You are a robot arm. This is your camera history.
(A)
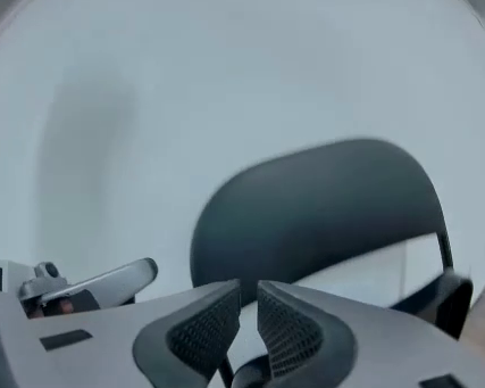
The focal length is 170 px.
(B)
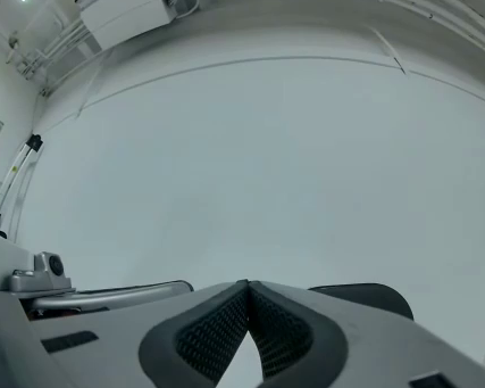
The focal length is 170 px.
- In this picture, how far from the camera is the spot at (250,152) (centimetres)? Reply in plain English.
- The distance between the lens and the spot at (250,152) is 65 centimeters.
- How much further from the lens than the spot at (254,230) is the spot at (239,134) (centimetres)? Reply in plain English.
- Seen from the camera, the spot at (239,134) lies further off than the spot at (254,230) by about 14 centimeters.
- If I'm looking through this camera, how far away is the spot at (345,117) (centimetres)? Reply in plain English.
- From where the picture was taken, the spot at (345,117) is about 64 centimeters away.
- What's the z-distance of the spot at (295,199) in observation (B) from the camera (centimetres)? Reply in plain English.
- Relative to the camera, the spot at (295,199) in observation (B) sits at a depth of 56 centimeters.
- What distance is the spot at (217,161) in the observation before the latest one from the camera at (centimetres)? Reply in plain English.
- The scene depth at the spot at (217,161) in the observation before the latest one is 27 centimeters.
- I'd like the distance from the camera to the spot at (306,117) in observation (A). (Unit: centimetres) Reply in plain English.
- The spot at (306,117) in observation (A) has a depth from the camera of 27 centimeters.
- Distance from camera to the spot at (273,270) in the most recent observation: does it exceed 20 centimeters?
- yes
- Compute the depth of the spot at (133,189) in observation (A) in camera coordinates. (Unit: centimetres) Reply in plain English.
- From the look of it, the spot at (133,189) in observation (A) is 27 centimeters from the camera.
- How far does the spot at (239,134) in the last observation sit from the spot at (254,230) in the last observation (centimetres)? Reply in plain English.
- The vector from the spot at (254,230) in the last observation to the spot at (239,134) in the last observation has a length of 39 centimeters.
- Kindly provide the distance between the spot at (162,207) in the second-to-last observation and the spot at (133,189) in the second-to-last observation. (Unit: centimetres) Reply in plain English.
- Taking depth into account, the spot at (162,207) in the second-to-last observation and the spot at (133,189) in the second-to-last observation are 6 centimeters apart.
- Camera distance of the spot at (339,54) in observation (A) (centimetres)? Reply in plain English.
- The spot at (339,54) in observation (A) sits 27 centimeters from the camera.
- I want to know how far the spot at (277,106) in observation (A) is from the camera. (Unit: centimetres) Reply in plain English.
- The spot at (277,106) in observation (A) sits 27 centimeters from the camera.
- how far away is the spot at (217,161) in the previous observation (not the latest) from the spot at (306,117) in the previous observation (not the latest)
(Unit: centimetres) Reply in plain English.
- The spot at (217,161) in the previous observation (not the latest) lies at a distance from the spot at (306,117) in the previous observation (not the latest) of about 17 centimeters.
